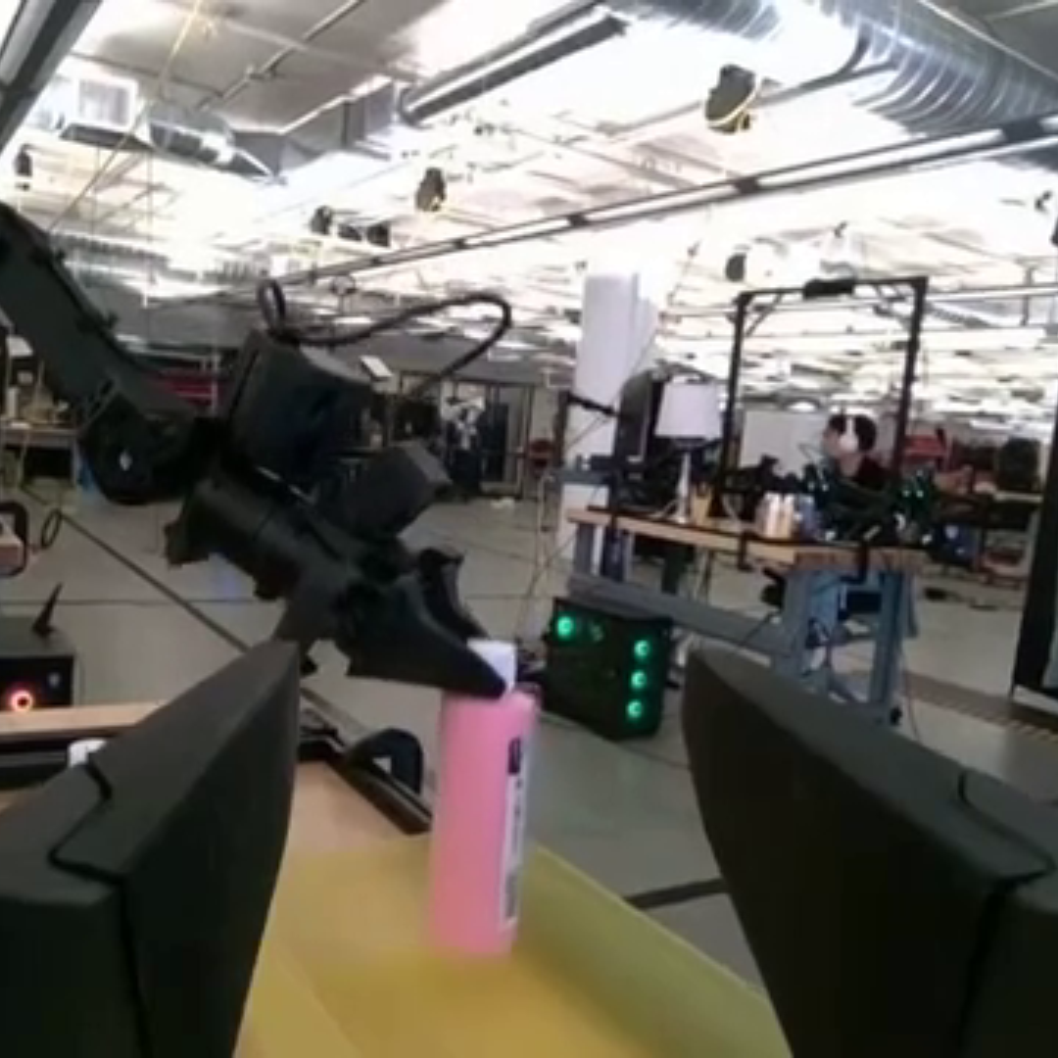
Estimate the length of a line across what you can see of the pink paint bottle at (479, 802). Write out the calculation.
Real size ≈ 17.2 cm
Opposite edges: (464, 949), (497, 642)
Size in pixels = √((497 − 464)² + (949 − 642)²) = 309 px
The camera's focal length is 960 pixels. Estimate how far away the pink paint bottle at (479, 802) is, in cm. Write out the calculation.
Distance = focal length × real size / size in pixels = 960 × 17.2 / 309 = 53.4 cm
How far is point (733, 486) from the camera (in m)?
3.62
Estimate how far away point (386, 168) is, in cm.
574.6
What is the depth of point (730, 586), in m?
4.10
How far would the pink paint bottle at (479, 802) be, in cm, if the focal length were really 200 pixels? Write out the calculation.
Distance = focal length × real size / size in pixels = 200 × 17.2 / 309 = 11.1 cm
